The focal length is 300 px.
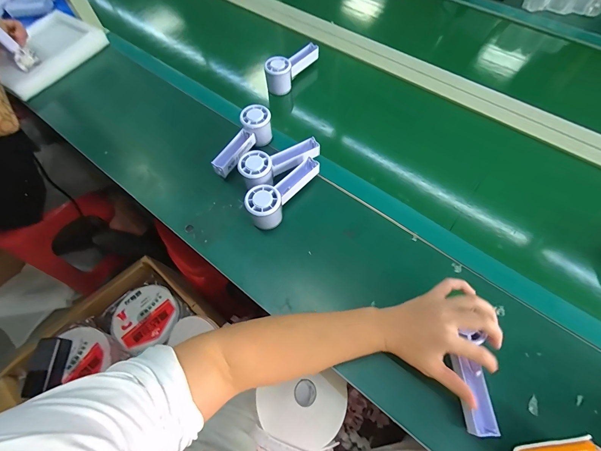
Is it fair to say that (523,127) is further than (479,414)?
Yes

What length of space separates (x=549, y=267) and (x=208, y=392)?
21.16 inches

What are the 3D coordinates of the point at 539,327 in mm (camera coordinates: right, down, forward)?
(337, 144, 421)

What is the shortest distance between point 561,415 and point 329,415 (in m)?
0.33

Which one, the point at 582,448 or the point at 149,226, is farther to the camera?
the point at 149,226

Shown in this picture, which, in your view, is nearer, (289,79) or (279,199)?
(279,199)

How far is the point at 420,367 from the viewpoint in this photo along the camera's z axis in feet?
1.19

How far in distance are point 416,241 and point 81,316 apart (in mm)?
907

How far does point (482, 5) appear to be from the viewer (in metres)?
0.88

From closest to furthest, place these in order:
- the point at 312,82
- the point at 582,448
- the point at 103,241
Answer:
the point at 582,448 < the point at 312,82 < the point at 103,241

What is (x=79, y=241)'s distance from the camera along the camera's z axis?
3.363 feet

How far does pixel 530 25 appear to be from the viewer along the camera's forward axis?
85.8cm

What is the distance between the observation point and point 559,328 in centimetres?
41.1

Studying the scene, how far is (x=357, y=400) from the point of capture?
103.4 cm

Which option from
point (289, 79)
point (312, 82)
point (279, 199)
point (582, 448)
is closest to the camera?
point (582, 448)

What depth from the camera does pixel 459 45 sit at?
3.633 feet

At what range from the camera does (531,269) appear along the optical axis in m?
0.48

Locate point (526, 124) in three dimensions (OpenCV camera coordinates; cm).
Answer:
(53.8, -24.1, 71.2)

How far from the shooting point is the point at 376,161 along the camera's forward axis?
57.6 centimetres

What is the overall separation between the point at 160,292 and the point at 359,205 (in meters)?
0.72

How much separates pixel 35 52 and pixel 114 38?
0.613 feet

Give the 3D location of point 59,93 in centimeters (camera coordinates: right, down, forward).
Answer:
(-60.0, -32.9, 74.5)

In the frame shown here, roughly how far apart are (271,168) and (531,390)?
0.50 metres
